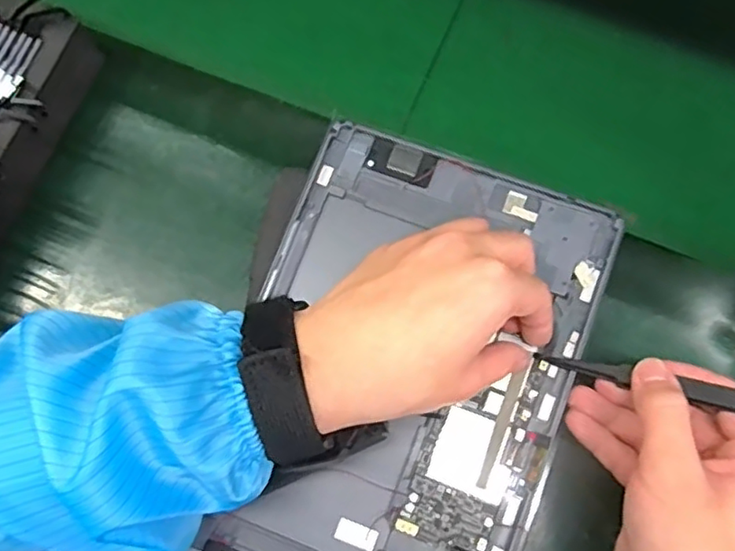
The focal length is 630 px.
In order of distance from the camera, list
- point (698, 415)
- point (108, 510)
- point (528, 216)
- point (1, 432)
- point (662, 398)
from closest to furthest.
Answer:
point (108, 510) → point (1, 432) → point (662, 398) → point (698, 415) → point (528, 216)

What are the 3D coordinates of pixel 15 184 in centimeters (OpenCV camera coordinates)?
(-20.3, -5.2, 36.0)

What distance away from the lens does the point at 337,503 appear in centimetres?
31.5

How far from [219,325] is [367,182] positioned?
0.139 m

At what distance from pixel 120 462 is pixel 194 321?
5.9 centimetres

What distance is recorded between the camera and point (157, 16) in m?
0.447

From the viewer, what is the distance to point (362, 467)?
32.2 centimetres

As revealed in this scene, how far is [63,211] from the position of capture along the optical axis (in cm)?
38.1

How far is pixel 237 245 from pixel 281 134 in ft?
0.241

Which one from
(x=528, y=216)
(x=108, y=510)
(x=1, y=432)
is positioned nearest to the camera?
(x=108, y=510)

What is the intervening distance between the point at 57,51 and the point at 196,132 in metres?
0.086

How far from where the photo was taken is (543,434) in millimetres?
313

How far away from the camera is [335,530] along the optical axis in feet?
1.014

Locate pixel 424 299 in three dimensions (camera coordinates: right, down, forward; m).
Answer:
(0.022, 0.010, 0.249)

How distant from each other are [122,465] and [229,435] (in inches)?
1.57

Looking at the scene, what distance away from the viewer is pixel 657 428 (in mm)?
269

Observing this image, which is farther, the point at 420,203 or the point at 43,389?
the point at 420,203

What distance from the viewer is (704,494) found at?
254 mm

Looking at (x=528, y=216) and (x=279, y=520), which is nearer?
(x=279, y=520)

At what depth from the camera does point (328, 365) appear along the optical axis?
0.240 metres

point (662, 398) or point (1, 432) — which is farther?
point (662, 398)

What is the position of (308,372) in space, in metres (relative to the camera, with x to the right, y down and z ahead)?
(-0.023, 0.038, 0.238)

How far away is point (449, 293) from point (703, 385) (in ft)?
0.453
